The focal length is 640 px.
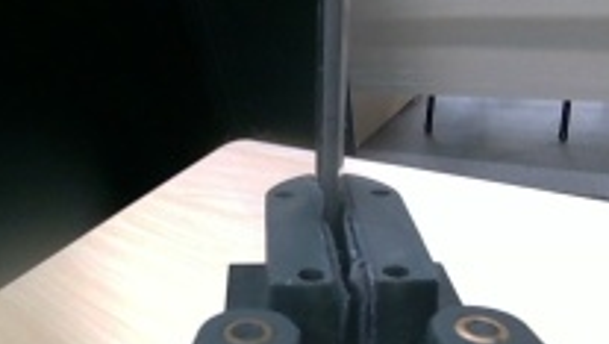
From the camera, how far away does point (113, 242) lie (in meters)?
0.590

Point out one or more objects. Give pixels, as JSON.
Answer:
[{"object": "shaft", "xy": [333, 16]}]

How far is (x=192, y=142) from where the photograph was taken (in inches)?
69.11

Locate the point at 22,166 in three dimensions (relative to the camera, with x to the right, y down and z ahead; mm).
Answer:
(-633, -13, 1401)

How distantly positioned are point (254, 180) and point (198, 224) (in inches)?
3.19

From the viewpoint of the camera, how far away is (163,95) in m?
1.669

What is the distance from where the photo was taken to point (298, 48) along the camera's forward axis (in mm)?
1475

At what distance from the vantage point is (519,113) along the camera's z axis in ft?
6.840

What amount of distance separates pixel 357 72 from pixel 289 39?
1.403 ft

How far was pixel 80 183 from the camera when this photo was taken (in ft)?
5.005

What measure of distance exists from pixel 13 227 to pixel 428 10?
1.122 m

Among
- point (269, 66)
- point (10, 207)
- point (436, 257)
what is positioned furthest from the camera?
point (269, 66)

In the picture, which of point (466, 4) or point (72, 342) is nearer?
point (72, 342)

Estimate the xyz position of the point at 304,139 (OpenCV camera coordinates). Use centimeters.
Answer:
(-0.2, -8.0, 160.7)

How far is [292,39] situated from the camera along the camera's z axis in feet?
4.823

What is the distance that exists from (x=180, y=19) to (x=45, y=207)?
59.0cm

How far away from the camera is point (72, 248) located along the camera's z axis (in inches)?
23.47

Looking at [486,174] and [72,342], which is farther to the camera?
[486,174]
